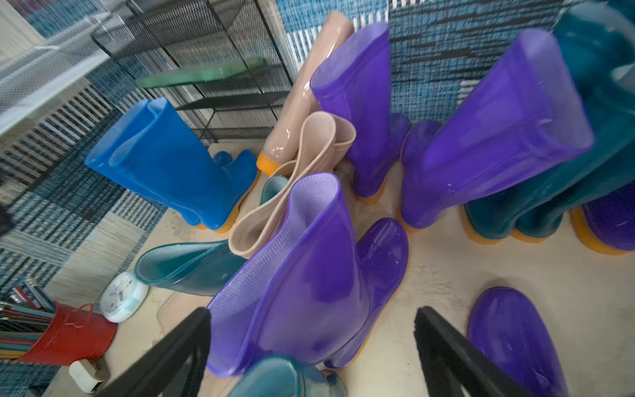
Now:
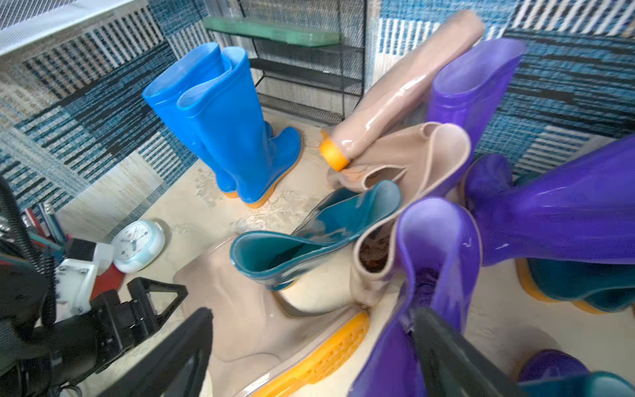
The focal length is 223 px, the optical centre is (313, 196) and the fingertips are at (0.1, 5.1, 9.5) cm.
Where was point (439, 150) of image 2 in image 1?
[309, 137]
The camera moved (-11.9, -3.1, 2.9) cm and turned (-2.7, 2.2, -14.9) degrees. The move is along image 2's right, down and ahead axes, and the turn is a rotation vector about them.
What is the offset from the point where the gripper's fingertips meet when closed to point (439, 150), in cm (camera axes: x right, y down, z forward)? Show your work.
Match in image 1: (309, 137)
Lens distortion: small
Corrected for the turn = (309, 137) rotated by (2.7, -2.2, 14.9) degrees = (317, 126)
Shift in x = 317 - 439 = -122 px
Pixels from centre = 317 - 313 = 4 px
Depth = (focal length × move right - pixels from centre × move ahead) / shift = (223 × (-11.9) - 4 × 2.9) / (-122) = (-2653.7 - 11.6) / (-122) = -2665.3 / (-122) = 21.8 cm
Right of the camera ≈ 12.3 cm
Down from the camera ≈ -4.2 cm
From the fingertips = (right, down, depth) - fingertips = (12.3, -4.2, 21.8) - (0.1, 5.1, 9.5) = (12.2, -9.3, 12.3) cm
Would closing now pinch that exact spot? no
